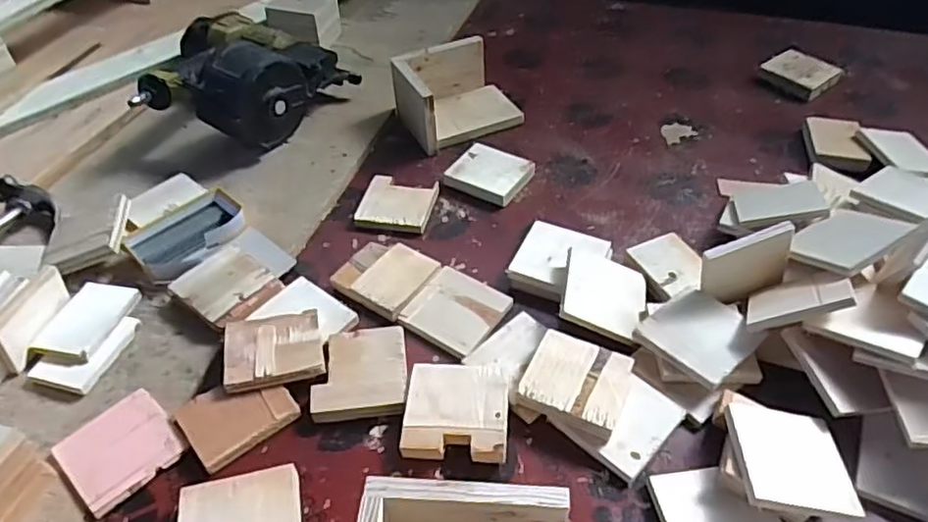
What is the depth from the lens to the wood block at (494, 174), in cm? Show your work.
Edge pixels: (455, 160), (524, 186)
Actual span across the view: about 9.7 cm
Span in pixels = sqrt((524 - 455)^2 + (186 - 160)^2) = 74 px
Focal length: about 640 px
Depth = focal length * actual span / span in pixels = 640 * 9.7 / 74 = 83.9 cm
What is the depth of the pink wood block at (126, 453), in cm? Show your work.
Edge pixels: (70, 483), (168, 414)
Actual span across the view: about 10.6 cm
Span in pixels = sqrt((168 - 70)^2 + (483 - 414)^2) = 120 px
Depth = focal length * actual span / span in pixels = 640 * 10.6 / 120 = 56.5 cm
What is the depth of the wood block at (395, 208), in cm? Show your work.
Edge pixels: (360, 201), (433, 209)
Actual span across the view: about 9.3 cm
Span in pixels = sqrt((433 - 360)^2 + (209 - 201)^2) = 73 px
Depth = focal length * actual span / span in pixels = 640 * 9.3 / 73 = 81.5 cm
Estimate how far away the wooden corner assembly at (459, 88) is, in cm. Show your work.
Edge pixels: (403, 123), (500, 90)
Actual span across the view: about 14.9 cm
Span in pixels = sqrt((500 - 403)^2 + (123 - 90)^2) = 102 px
Depth = focal length * actual span / span in pixels = 640 * 14.9 / 102 = 93.5 cm
